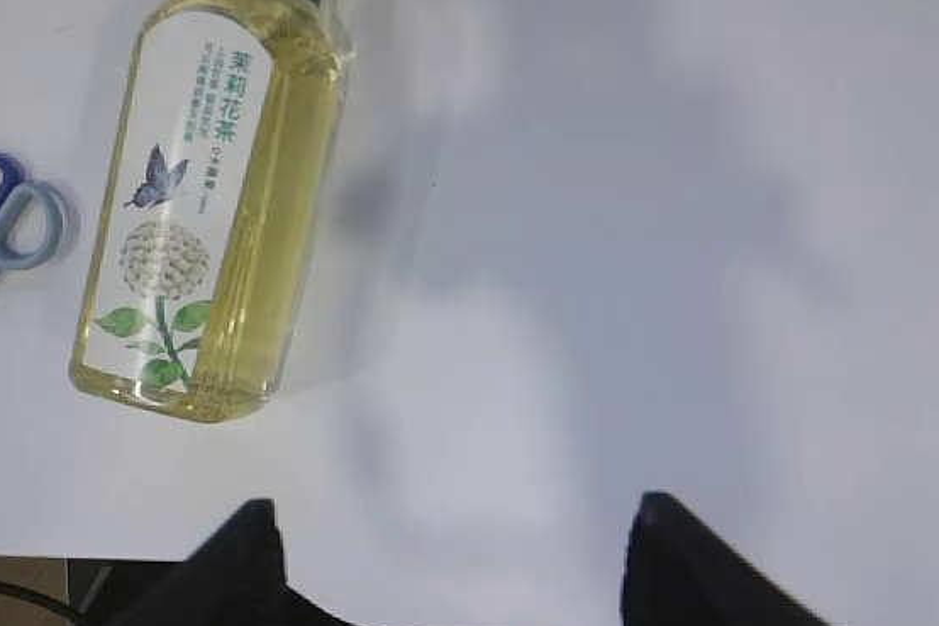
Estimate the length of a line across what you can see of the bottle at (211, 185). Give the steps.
Real span ≈ 7.1 cm
Edges: (111, 165), (315, 207)
Span in pixels = sqrt((315 - 111)^2 + (207 - 165)^2) = 208 px
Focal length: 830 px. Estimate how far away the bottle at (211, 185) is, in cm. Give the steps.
Depth = focal length * real span / span in pixels = 830 * 7.1 / 208 = 28.3 cm
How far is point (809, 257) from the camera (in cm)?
30.3
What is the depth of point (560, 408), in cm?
31.6
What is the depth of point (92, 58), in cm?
32.7
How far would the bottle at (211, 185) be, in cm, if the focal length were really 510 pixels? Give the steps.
Depth = focal length * real span / span in pixels = 510 * 7.1 / 208 = 17.4 cm
